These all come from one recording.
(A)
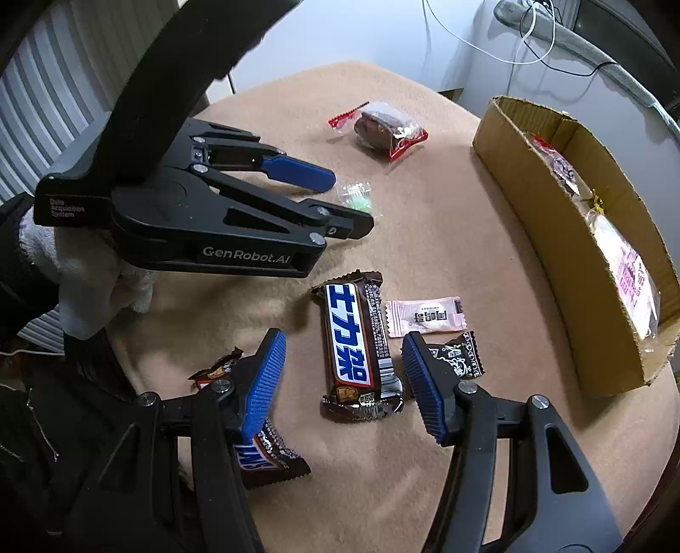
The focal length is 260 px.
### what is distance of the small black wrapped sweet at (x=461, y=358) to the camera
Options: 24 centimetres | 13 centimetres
13 centimetres

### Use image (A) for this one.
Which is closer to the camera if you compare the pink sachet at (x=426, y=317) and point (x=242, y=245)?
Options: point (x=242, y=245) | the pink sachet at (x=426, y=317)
point (x=242, y=245)

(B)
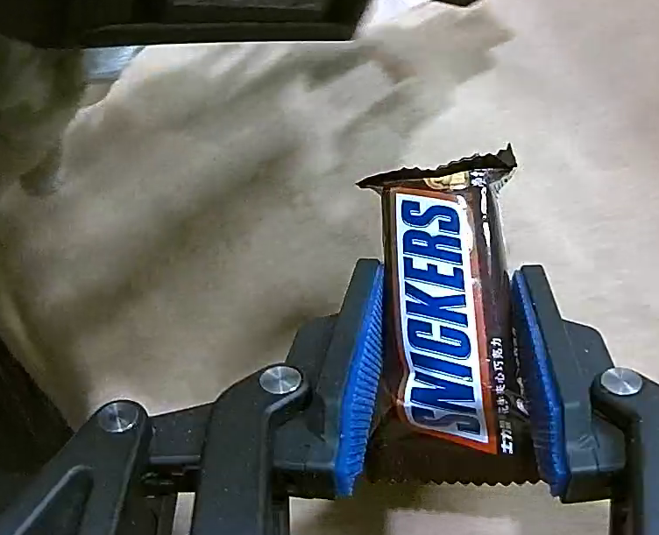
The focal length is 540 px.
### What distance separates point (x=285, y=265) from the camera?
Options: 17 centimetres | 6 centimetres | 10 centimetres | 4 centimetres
17 centimetres

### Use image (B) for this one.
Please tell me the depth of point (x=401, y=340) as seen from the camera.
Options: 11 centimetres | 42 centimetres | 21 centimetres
11 centimetres

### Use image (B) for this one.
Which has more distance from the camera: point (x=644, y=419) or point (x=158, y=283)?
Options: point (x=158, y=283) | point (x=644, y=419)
point (x=158, y=283)

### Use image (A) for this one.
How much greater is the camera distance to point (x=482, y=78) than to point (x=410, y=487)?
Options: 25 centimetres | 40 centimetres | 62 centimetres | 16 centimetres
40 centimetres

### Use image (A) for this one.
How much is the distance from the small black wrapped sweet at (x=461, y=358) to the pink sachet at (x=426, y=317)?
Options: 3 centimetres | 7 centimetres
3 centimetres

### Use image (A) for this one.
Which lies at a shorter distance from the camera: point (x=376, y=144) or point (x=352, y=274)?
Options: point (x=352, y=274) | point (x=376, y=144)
point (x=352, y=274)

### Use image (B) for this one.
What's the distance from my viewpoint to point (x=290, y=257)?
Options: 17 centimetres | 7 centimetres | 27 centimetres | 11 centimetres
17 centimetres

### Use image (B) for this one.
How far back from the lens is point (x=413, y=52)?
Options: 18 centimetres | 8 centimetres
18 centimetres

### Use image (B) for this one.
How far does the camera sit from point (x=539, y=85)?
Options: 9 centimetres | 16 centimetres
16 centimetres

